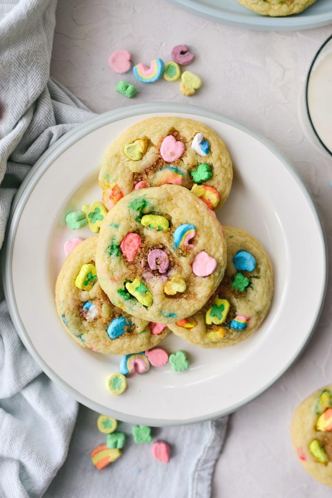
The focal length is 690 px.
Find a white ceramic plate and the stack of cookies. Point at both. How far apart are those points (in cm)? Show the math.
White ceramic plate: pixel (245, 209), depth ≈ 42.2 cm
Stack of cookies: pixel (163, 248), depth ≈ 38.5 cm
Difference across the image ≈ 5.6 cm
Depth difference = 42.2 − 38.5 = 3.7 cm
Straight-line distance = √(difference across the image² + depth difference²) = √(5.6² + 3.7²) = 6.7 cm
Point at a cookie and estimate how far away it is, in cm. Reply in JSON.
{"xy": [160, 253], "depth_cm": 38.3}
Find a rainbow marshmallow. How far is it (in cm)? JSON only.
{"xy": [169, 176], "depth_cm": 39.8}
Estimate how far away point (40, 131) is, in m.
0.423
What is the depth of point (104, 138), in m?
0.408
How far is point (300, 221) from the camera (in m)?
0.410
